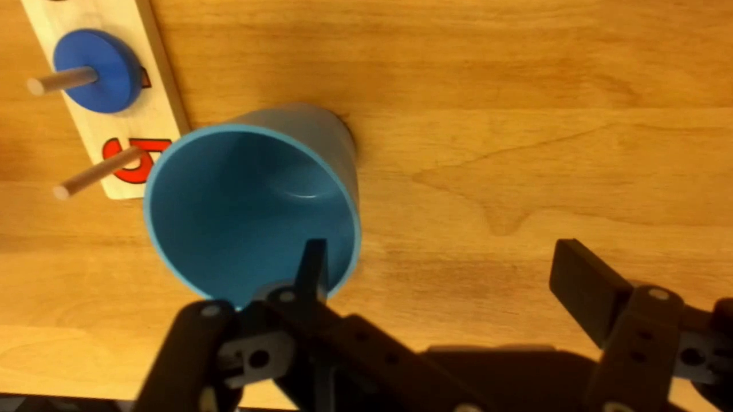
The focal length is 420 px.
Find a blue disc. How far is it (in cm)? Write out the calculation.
Location: (111, 71)
Edge pixels: (73, 100), (120, 40)
Span in pixels = sqrt((120 - 73)^2 + (100 - 40)^2) = 76 px
Real span ≈ 3.8 cm
Depth = focal length * real span / span in pixels = 420 * 3.8 / 76 = 21.0 cm
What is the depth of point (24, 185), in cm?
25.4
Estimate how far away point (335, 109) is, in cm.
21.7
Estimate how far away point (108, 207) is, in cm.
25.6
